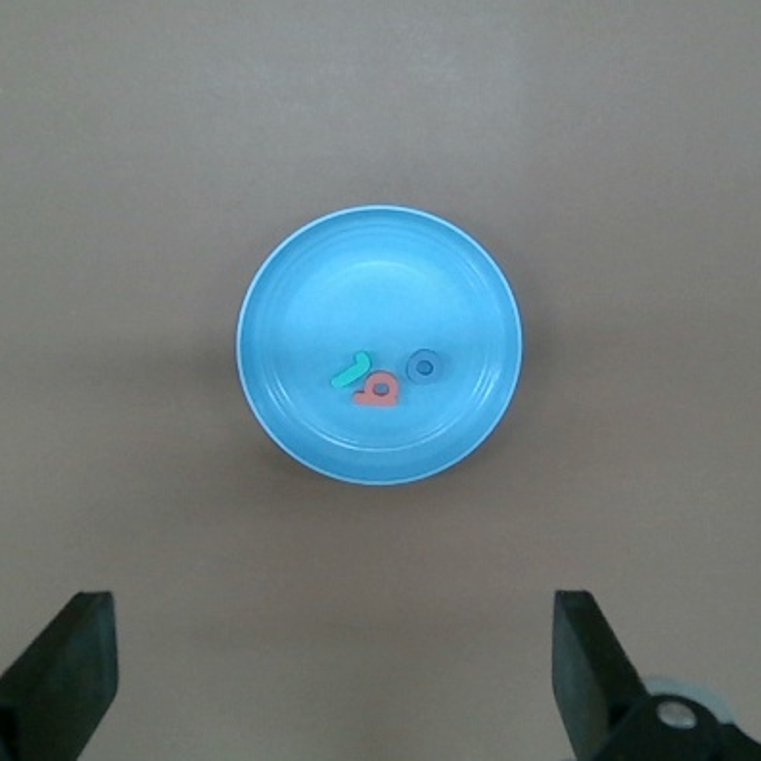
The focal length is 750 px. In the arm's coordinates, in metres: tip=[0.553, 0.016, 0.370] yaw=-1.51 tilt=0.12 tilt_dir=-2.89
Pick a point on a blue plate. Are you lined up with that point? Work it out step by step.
Blue plate: at (380, 332)
Going straight down, the gripper lands at: (357, 309)
Gap right in the image ≈ 0.016 m
Gap up in the image ≈ -0.017 m
Image right, in the arm's axes = (cos(yaw), sin(yaw)) = (cos(-1.51), sin(-1.51)) = (0.061, -0.998)
Image up, in the arm's axes = (-sin(yaw), cos(yaw)) = (0.998, 0.061)
Move = gap right × image right + gap up × image up = 0.016 × (0.061, -0.998) + (-0.017) × (0.998, 0.061) = (-0.016, -0.017) m
New position = tip + move = (0.553, 0.016) + (-0.016, -0.017) = (0.537, -0.001) m
Length of the move = √((-0.016)² + (-0.017)²) = 0.023 m
Lined up (within 0.02 m)? 0.023 ≥ 0.02, so no
